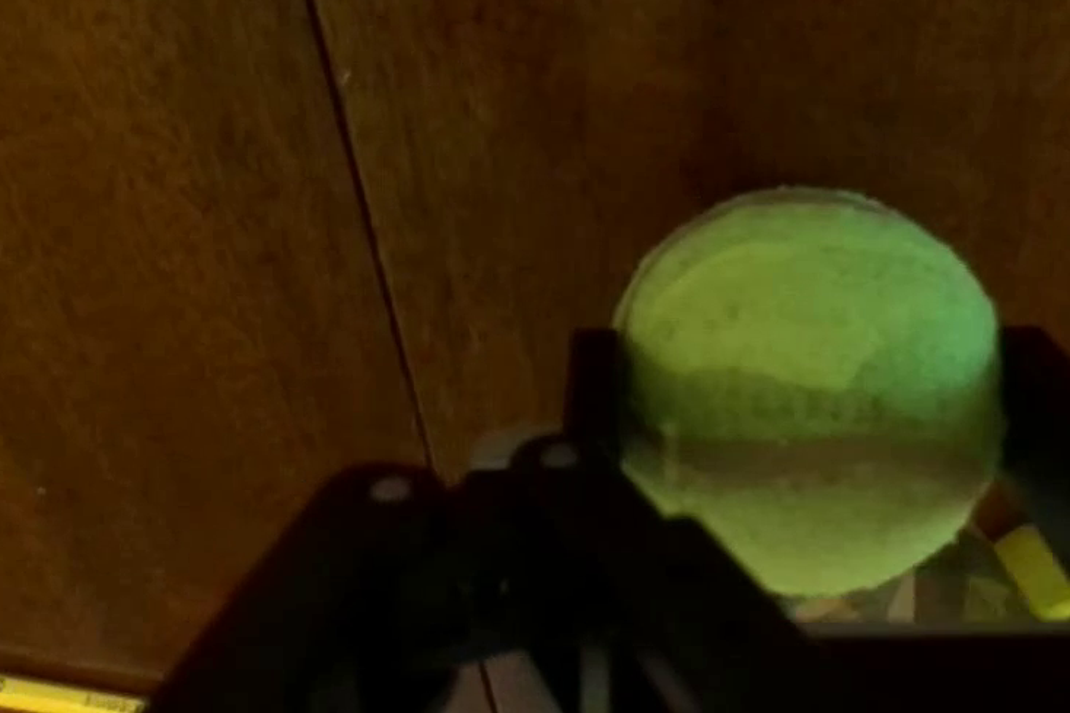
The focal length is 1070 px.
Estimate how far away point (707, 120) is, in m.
0.192
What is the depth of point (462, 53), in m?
0.181
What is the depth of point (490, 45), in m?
0.181
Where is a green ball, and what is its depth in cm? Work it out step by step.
Position in the image: (806, 320)
Opposite edges: (798, 189), (823, 595)
Size in the image = √((823 - 798)² + (595 - 189)²) = 407 px
Physical size ≈ 6.0 cm
Depth = focal length × physical size / size in the image = 1070 × 6.0 / 407 = 15.8 cm
